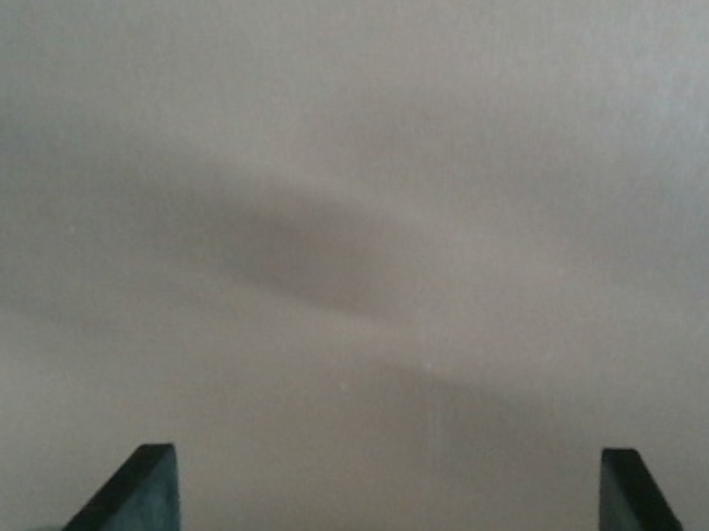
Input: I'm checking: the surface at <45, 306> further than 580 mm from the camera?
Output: Nope.
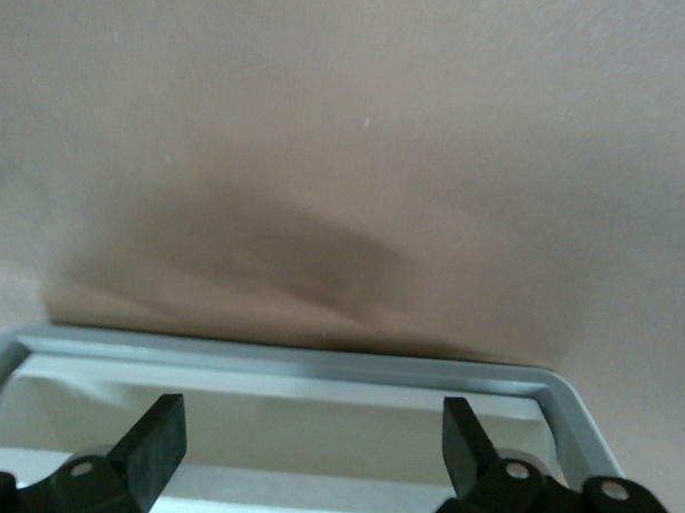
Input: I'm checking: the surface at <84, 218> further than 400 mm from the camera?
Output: Nope.
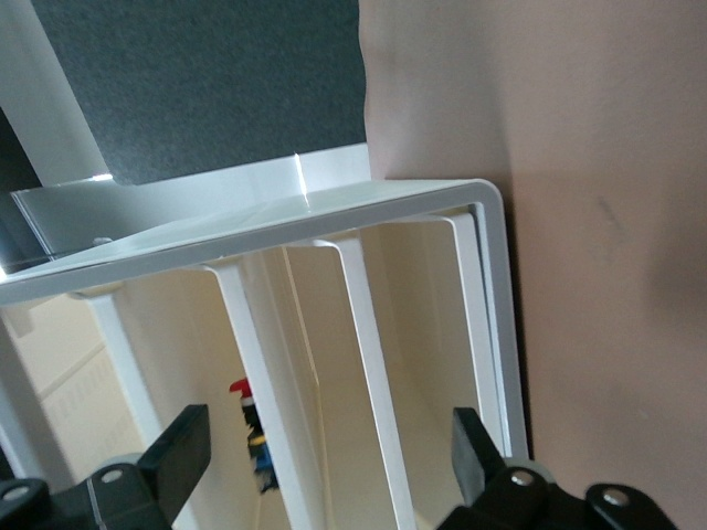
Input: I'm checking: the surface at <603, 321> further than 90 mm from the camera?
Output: Yep.
